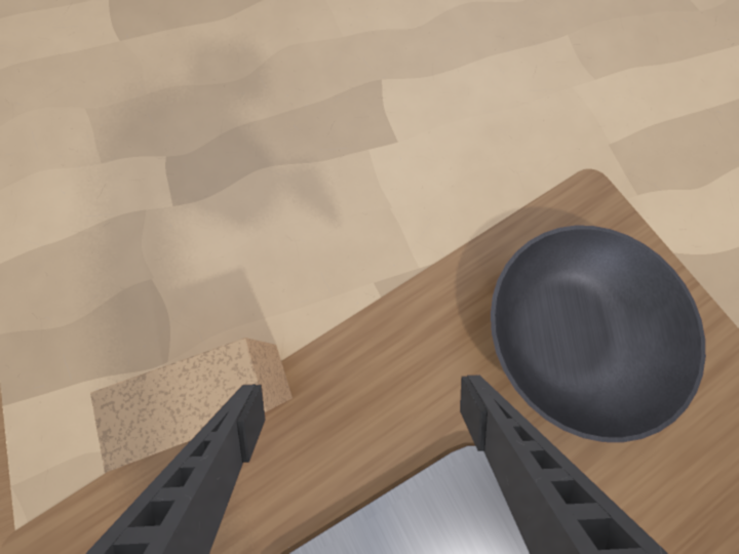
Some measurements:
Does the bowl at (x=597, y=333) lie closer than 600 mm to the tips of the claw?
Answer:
Yes.
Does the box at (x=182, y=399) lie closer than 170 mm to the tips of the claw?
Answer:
Yes.
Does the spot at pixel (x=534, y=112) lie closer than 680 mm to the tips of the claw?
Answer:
Yes.
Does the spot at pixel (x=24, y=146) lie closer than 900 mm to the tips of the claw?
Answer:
Yes.
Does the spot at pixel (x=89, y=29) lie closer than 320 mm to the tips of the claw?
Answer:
No.
